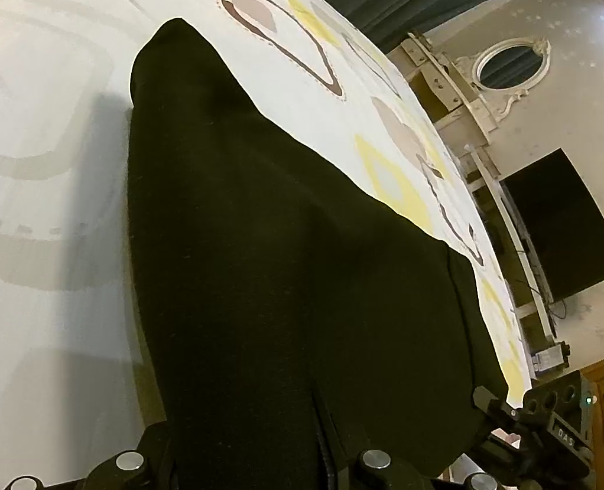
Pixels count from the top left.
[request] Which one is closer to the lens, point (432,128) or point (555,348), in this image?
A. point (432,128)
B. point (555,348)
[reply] A
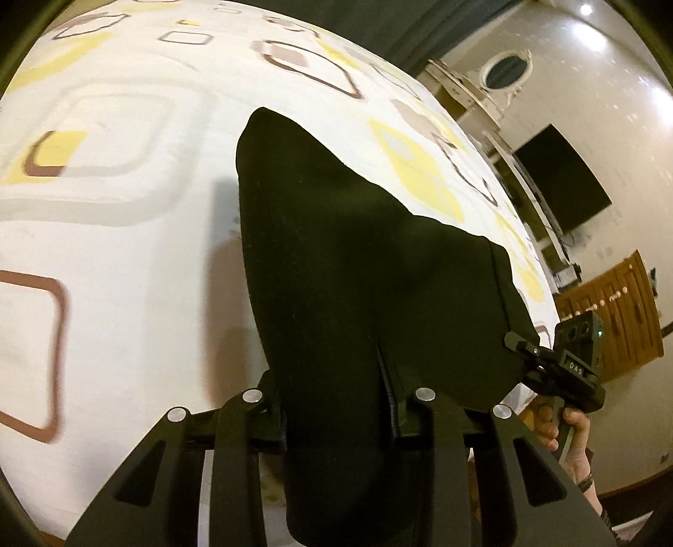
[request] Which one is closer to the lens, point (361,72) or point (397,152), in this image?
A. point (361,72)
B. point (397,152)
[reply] B
